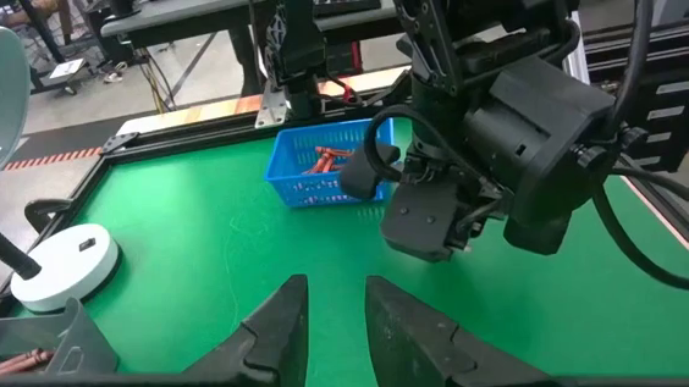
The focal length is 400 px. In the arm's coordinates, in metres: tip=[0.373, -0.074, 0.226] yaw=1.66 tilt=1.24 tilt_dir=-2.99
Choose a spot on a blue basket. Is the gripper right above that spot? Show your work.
Blue basket: at (307, 189)
Going straight down, the gripper lands: below the picture
Offset right in the picture ≈ -0.041 m
Offset up in the picture ≈ 0.321 m
Picture right, in the arm's axes = (cos(yaw), sin(yaw)) = (cos(1.66), sin(1.66)) = (-0.089, 0.996)
Picture up, in the arm's axes = (-sin(yaw), cos(yaw)) = (-0.996, -0.089)
Move = offset right * picture right + offset up * picture up = -0.041 * (-0.089, 0.996) + 0.321 * (-0.996, -0.089) = (-0.316, -0.069) m
Target = tip + move = (0.373, -0.074) + (-0.316, -0.069) = (0.057, -0.143) m
Distance to move = sqrt((-0.316)^2 + (-0.069)^2) = 0.323 m
Lined up (within 0.02 m)? 0.323 >= 0.02, so no
